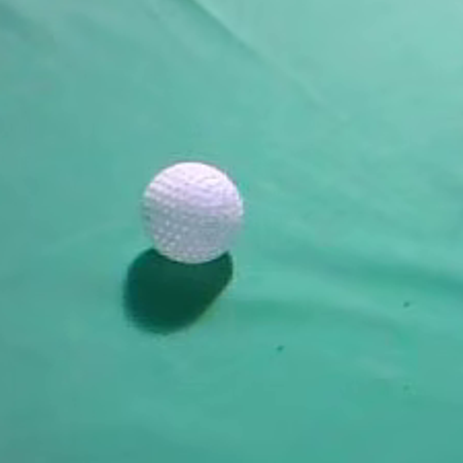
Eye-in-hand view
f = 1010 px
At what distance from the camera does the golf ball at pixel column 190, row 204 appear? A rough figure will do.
About 38 centimeters from the camera.
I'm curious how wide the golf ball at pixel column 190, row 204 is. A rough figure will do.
Around 4 centimeters, I'd say.
